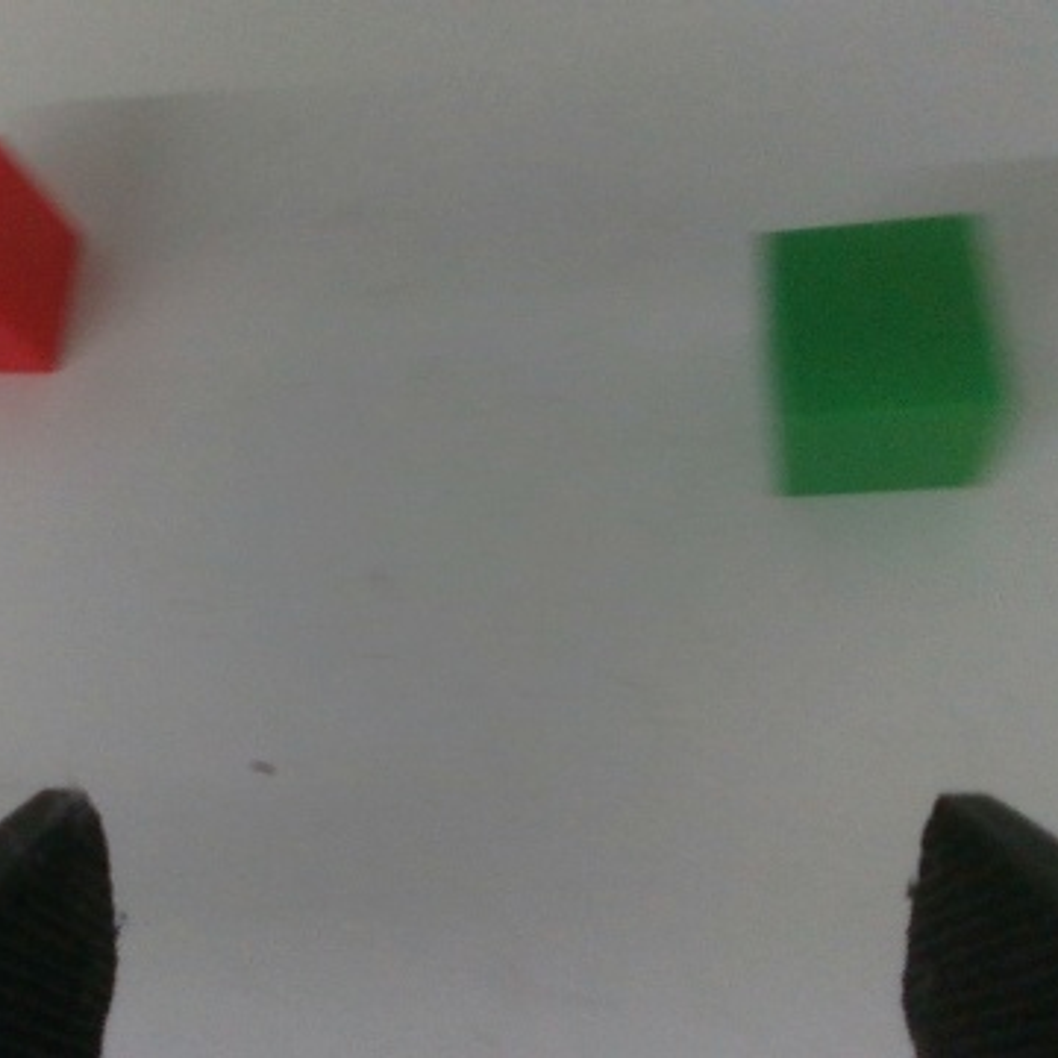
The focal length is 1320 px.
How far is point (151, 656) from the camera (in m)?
0.369
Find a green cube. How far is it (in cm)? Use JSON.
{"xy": [883, 321], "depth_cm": 30.6}
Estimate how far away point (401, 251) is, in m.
0.402
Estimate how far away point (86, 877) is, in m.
0.110
